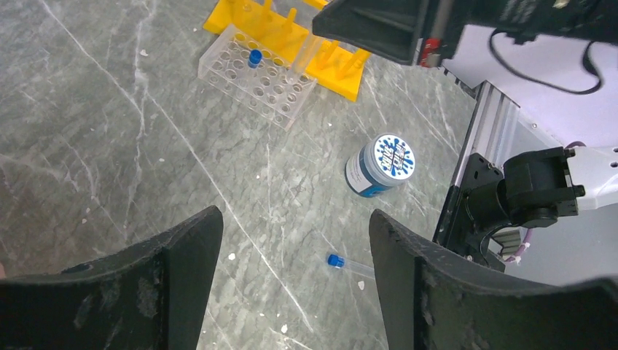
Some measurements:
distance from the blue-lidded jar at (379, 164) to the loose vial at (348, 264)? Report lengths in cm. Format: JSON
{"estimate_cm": 12.7}
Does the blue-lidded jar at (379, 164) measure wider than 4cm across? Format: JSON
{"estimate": true}
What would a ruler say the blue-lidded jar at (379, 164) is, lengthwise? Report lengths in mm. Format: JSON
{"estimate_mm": 92}
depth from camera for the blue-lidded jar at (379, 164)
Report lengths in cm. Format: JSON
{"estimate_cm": 36.5}
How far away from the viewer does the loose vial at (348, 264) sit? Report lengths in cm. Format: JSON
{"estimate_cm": 38.4}
